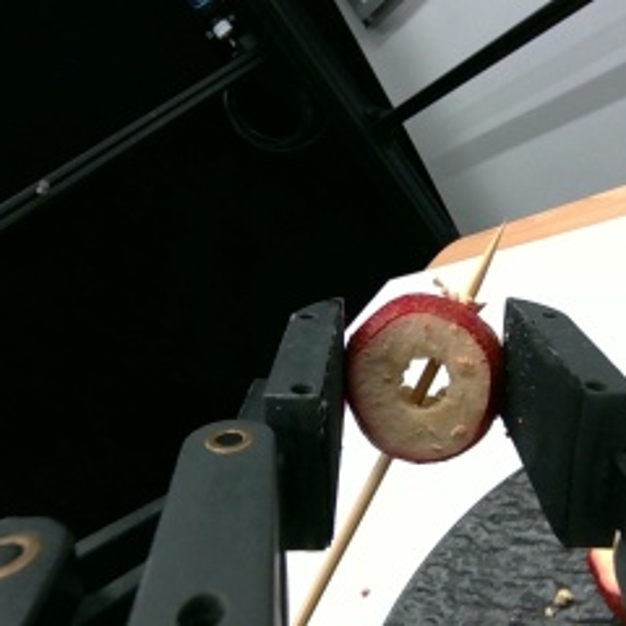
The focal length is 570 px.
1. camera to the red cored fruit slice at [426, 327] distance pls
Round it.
3 in
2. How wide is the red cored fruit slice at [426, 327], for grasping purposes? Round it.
1 in
